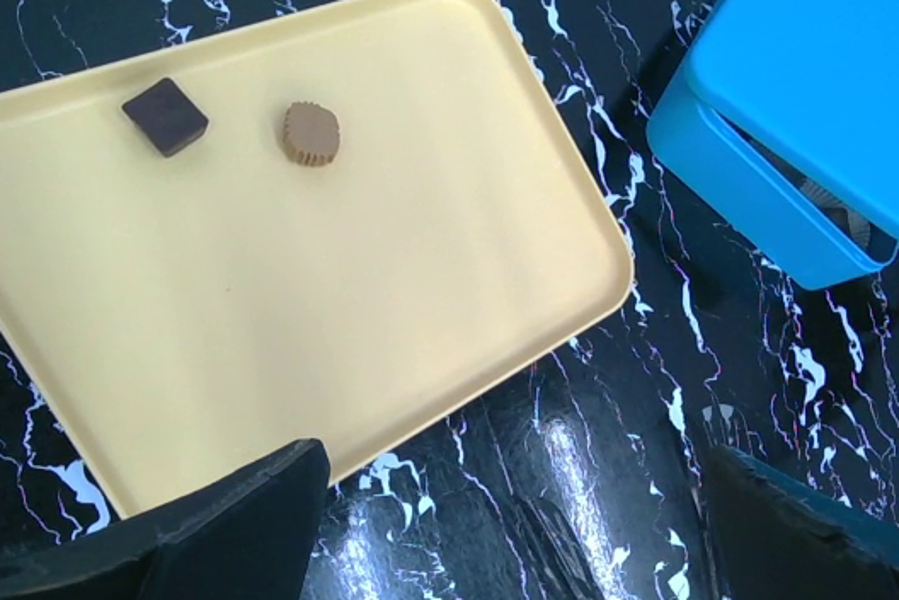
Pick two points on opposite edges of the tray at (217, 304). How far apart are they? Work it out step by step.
Actual span ≈ 31.0 cm
Edges: (3, 332), (588, 173)
Apparent span = √((588 - 3)² + (332 - 173)²) = 606 px
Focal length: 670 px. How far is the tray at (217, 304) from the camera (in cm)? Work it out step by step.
Depth = focal length × actual span / apparent span = 670 × 31.0 / 606 = 34.3 cm
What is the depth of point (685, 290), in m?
0.443
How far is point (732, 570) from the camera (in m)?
0.131
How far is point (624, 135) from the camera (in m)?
0.439
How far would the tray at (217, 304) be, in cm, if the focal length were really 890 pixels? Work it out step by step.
Depth = focal length × actual span / apparent span = 890 × 31.0 / 606 = 45.5 cm
